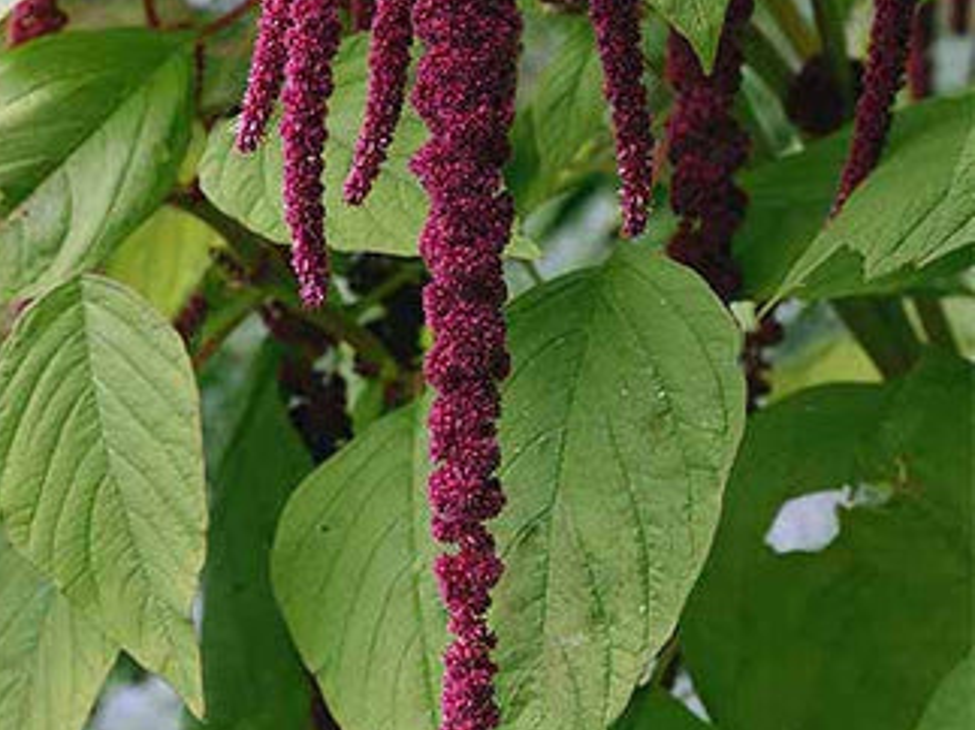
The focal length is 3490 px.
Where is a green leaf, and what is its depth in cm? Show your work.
Location: (101, 466)
Edge pixels: (52, 291), (194, 710)
Size in the image = sqrt((194 - 52)**2 + (710 - 291)**2) = 442 px
Physical size ~ 15.4 cm
Distance from the camera = focal length * physical size / size in the image = 3490 * 15.4 / 442 = 121.6 cm
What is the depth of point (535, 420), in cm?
116.0
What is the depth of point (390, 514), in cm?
123.1
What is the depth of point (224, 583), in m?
1.432
